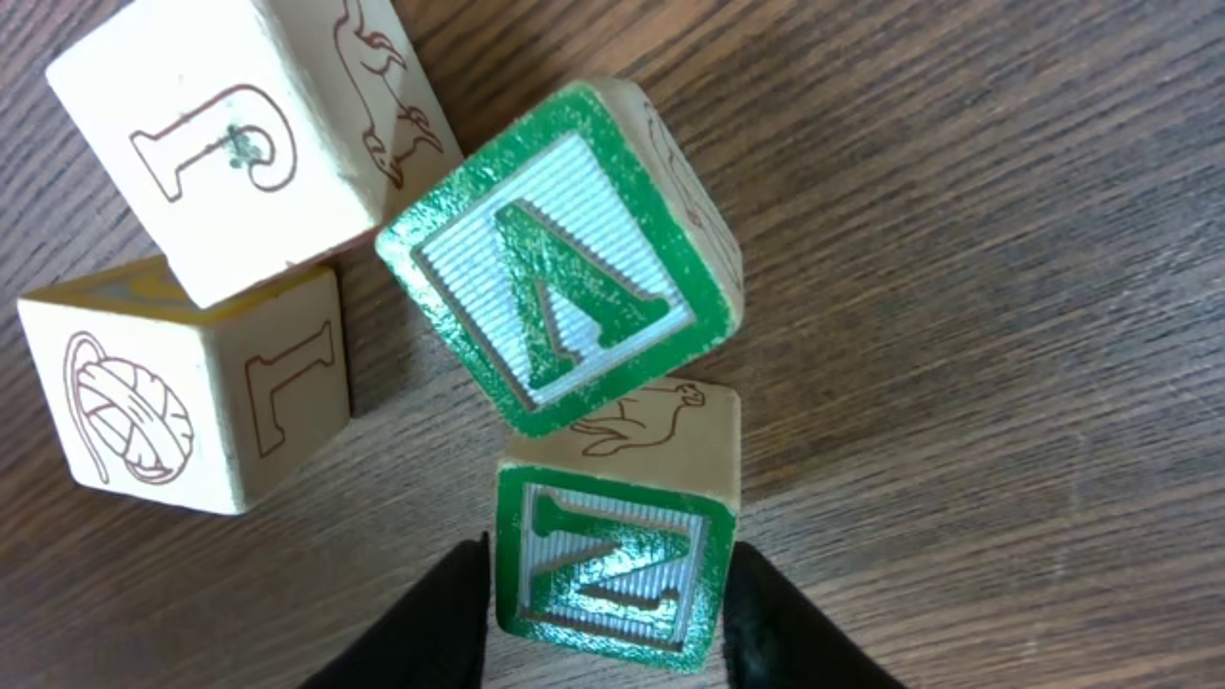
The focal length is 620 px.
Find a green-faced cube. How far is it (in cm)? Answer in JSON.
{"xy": [619, 490], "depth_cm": 7.4}
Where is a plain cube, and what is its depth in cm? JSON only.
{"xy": [198, 393], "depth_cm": 8.0}
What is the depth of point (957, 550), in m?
0.101
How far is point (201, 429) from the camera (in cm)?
8.3
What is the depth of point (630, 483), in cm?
7.4
